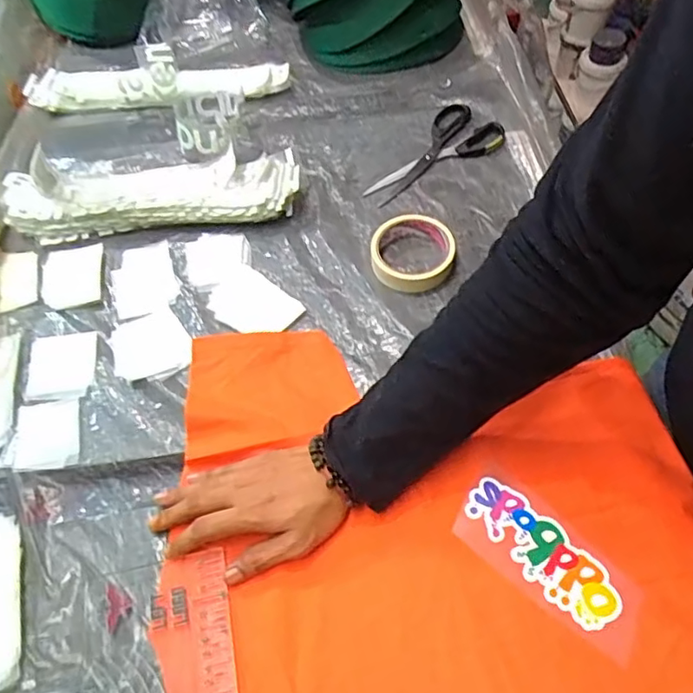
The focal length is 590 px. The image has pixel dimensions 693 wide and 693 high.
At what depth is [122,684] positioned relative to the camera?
1.513 feet

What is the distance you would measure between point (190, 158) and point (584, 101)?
56.57 inches

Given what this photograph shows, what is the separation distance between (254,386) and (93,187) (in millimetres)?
357

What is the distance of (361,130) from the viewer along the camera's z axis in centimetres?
78.8

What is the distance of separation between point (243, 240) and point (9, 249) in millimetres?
273

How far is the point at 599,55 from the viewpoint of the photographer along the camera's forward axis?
1671mm

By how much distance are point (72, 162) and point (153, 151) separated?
0.10 m

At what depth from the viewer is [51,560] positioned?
51.7 centimetres

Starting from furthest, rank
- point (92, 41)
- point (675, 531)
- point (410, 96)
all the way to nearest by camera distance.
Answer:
point (92, 41), point (410, 96), point (675, 531)

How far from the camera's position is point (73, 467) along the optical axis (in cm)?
56.2

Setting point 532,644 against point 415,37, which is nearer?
point 532,644

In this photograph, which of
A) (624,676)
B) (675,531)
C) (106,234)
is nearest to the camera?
(624,676)

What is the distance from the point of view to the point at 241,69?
0.84 m

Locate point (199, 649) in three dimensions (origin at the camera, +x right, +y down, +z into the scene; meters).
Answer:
(-0.115, 0.238, 0.467)

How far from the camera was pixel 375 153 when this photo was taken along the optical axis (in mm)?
763

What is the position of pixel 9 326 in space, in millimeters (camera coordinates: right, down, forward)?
(-362, -21, 656)

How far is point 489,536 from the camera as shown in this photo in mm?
487

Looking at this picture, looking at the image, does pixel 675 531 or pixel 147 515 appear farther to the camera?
pixel 147 515

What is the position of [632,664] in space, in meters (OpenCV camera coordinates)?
(0.219, 0.243, 0.433)

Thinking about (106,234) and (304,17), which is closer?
(106,234)

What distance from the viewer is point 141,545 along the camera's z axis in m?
0.52

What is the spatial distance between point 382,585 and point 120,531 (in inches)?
9.33

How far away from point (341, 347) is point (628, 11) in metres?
1.74
